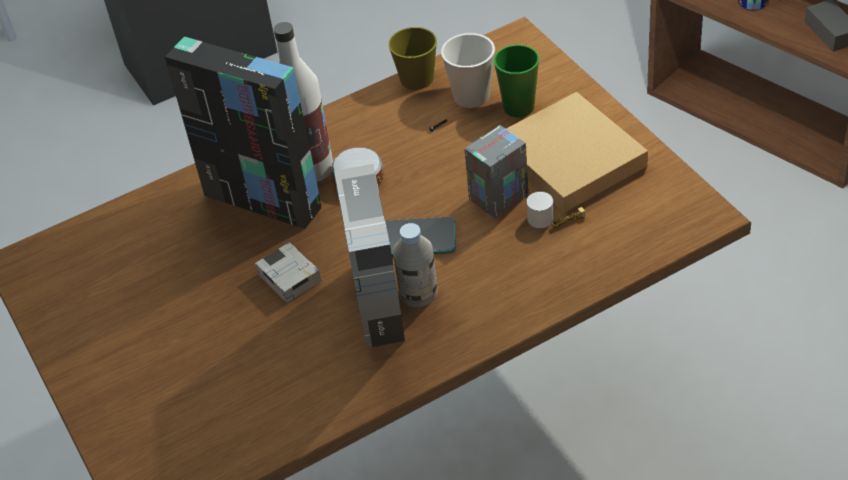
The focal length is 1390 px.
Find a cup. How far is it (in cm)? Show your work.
Pixel: (469, 68)
Opposite edges: (464, 34), (481, 104)
Size in the image = √((481 - 464)² + (104 - 34)²) = 72 px
Physical size ≈ 12.6 cm
Distance from the camera = focal length × physical size / size in the image = 1390 × 12.6 / 72 = 243.2 cm
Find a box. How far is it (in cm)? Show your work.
Pixel: (288, 272)
Opposite edges: (272, 288), (304, 256)
Size in the image = √((304 - 272)² + (288 - 256)²) = 45 px
Physical size ≈ 7.4 cm
Distance from the camera = focal length × physical size / size in the image = 1390 × 7.4 / 45 = 228.6 cm
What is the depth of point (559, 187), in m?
2.246
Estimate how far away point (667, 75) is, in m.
3.455
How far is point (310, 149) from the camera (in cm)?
230.3
